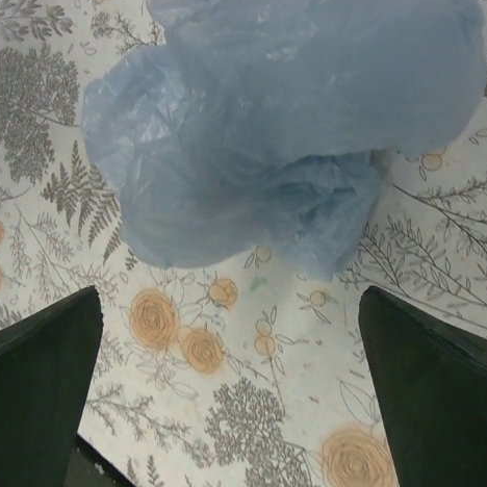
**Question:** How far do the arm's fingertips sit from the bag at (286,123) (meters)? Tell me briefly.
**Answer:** The Euclidean distance from the gripper fingertips to the bag at (286,123) is 0.059 m.

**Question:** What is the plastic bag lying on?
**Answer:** A surface with a floral pattern.

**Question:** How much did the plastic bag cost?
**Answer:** The photo can't show what the bag cost, so I can't tell.

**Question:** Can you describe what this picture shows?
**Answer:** A crumpled, translucent blue plastic bag lies on a pale surface printed with orange flowers and grey plants, with two dark gripper fingers at the sides.

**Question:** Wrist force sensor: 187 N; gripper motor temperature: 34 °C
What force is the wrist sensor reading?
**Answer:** The wrist force sensor reads 187 N.

